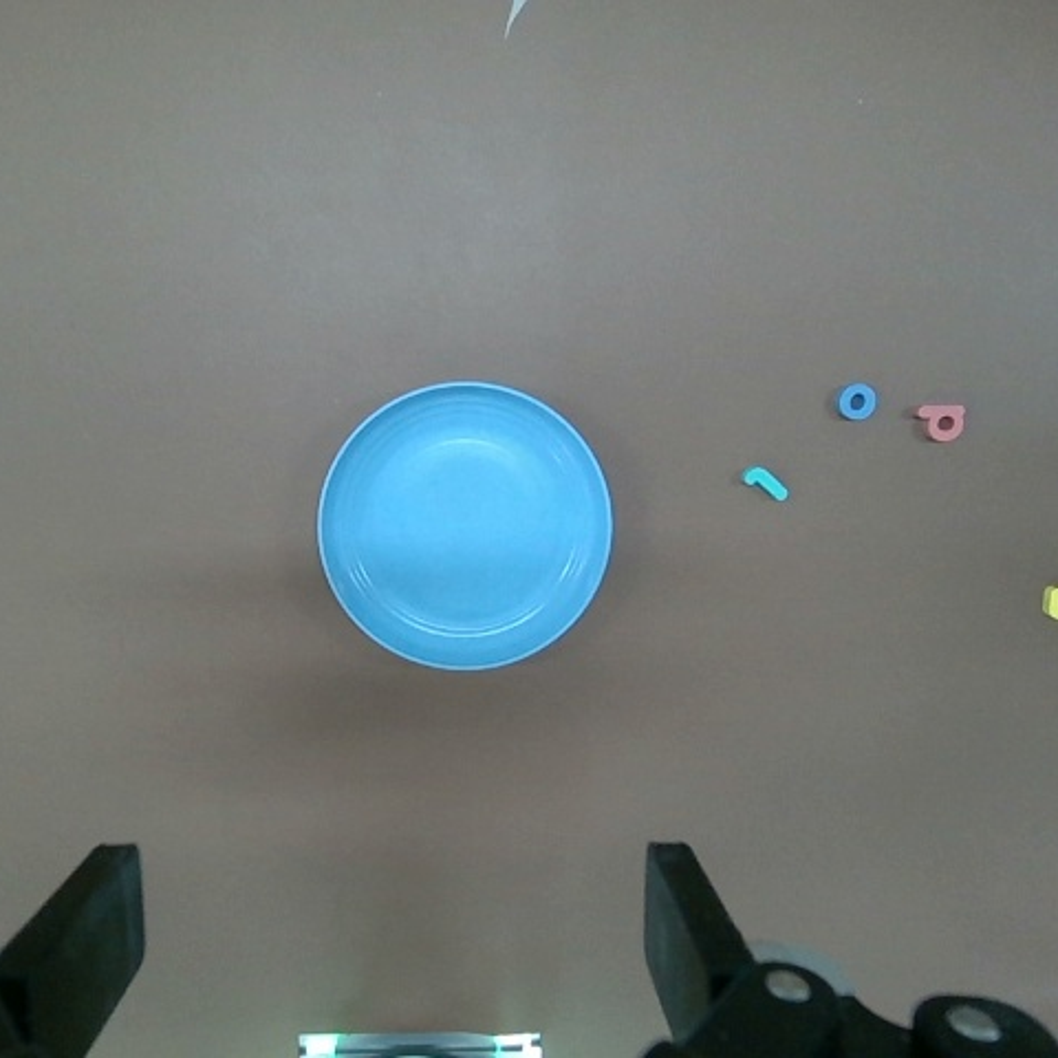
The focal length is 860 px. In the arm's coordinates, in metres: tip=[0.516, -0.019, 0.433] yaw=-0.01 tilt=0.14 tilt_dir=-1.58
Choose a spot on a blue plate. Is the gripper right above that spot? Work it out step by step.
Blue plate: at (466, 527)
Going straight down, the gripper lands at: (434, 484)
Offset right in the image: about 0.021 m
Offset up in the image: about -0.031 m
Image right, in the arm's axes = (cos(yaw), sin(yaw)) = (cos(-0.01), sin(-0.01)) = (1.000, -0.010)
Image up, in the arm's axes = (-sin(yaw), cos(yaw)) = (0.010, 1.000)
Move = offset right * image right + offset up * image up = 0.021 * (1.000, -0.010) + (-0.031) * (0.010, 1.000) = (0.021, -0.031) m
Target = tip + move = (0.516, -0.019) + (0.021, -0.031) = (0.537, -0.050) m
Length of the move = sqrt(0.021^2 + (-0.031)^2) = 0.037 m
Lined up (within 0.02 m)? 0.037 >= 0.02, so no
